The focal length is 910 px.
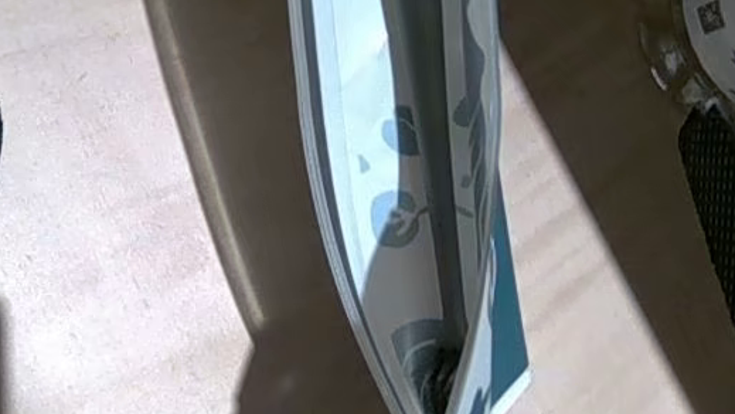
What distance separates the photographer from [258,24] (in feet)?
0.870

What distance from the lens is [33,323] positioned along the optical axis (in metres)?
0.226

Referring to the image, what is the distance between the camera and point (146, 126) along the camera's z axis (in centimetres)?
24.6

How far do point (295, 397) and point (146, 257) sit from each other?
0.057 metres

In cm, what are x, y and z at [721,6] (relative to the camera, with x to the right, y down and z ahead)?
(10.9, -6.3, 29.4)

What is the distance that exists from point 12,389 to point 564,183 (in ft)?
0.598

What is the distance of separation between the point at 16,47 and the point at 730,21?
214 mm

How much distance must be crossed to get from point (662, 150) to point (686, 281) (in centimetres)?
4.5

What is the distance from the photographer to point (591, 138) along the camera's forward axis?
31.5cm

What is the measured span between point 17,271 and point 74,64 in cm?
5.7

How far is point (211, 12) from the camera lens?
25.9cm

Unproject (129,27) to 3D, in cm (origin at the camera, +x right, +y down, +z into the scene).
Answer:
(-6.7, -5.0, 24.7)

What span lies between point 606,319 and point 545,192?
0.045 m

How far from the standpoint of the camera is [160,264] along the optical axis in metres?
0.242

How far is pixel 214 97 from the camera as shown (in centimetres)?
25.6

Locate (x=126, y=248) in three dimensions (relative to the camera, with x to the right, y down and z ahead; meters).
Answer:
(-0.064, 0.011, 0.239)

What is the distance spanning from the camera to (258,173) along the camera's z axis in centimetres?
25.9

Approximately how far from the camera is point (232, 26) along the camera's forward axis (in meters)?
0.262
